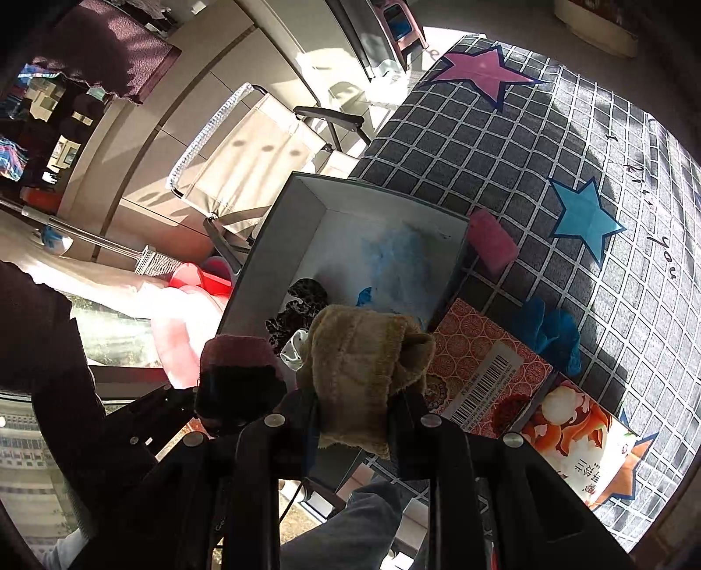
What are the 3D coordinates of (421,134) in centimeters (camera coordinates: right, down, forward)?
(10.2, -24.6, 33.9)

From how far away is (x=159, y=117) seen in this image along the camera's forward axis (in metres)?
0.609

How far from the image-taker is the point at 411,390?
0.097 metres

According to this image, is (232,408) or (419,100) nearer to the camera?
(232,408)

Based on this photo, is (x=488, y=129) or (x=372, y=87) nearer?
(x=488, y=129)

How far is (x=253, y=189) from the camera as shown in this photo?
2.399 ft

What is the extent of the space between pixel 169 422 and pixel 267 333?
237mm

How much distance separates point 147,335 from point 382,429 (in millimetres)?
1349

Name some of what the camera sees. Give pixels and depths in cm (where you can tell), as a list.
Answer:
- checked star-print bed (569, 144)
- checked cloth (503, 175): 29.3 cm
- tan cloth (359, 367): 9.3 cm
- grey box (306, 201): 32.5 cm

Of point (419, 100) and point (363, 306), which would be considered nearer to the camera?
point (363, 306)

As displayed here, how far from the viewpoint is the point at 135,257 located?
0.797 metres

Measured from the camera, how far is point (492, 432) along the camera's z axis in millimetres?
132

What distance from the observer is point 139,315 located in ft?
2.904

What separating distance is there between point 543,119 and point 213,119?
781mm

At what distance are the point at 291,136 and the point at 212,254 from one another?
0.736 m

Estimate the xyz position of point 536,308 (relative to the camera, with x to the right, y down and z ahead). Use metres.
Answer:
(0.177, 0.009, 0.216)

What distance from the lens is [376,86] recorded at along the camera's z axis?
1105 mm

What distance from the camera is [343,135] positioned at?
42.94 inches
